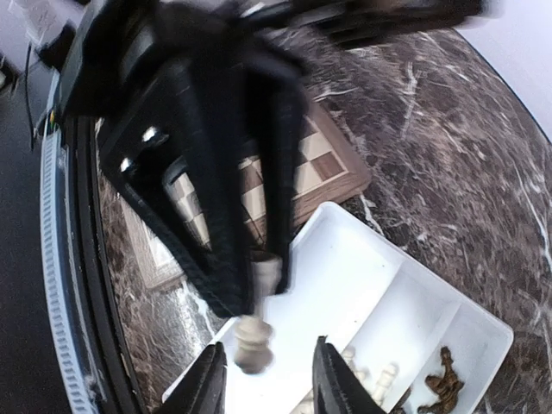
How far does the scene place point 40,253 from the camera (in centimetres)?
36.1

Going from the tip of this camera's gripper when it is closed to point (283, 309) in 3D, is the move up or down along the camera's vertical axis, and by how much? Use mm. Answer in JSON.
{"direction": "down", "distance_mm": 56}

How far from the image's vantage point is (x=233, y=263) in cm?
8.5

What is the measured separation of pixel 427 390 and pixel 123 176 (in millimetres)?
342

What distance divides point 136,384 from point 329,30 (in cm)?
38.1

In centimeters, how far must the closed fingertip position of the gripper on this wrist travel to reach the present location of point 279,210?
5.1

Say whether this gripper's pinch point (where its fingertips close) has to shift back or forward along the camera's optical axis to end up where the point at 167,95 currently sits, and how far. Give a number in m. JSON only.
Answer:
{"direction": "back", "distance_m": 0.021}

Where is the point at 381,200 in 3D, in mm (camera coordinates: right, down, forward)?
(136, -8, 336)

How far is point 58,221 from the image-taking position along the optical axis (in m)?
0.38

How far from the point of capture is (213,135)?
7.5 centimetres

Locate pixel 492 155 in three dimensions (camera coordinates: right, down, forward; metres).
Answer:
(0.325, -0.075, 0.338)

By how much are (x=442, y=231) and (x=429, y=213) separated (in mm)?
28

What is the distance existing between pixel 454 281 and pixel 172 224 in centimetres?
32.5

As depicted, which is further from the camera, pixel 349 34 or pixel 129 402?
pixel 129 402

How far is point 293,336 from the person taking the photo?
0.954ft

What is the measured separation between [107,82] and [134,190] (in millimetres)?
39

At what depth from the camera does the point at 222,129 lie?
0.08 m

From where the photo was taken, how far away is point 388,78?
0.40m

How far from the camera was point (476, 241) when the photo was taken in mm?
301

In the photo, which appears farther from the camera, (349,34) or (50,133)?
(50,133)

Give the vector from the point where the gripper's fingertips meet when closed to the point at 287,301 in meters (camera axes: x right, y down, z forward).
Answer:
(0.021, 0.048, 0.211)

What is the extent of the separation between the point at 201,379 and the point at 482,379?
12.48 inches

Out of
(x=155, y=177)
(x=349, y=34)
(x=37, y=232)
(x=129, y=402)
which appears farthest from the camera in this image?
(x=37, y=232)

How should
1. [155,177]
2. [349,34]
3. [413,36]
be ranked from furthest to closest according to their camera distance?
[413,36] → [155,177] → [349,34]

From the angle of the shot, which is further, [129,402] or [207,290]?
[129,402]

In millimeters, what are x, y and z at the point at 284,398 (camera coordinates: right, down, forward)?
(17, 201, 266)

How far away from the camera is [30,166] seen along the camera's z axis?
42.7 cm
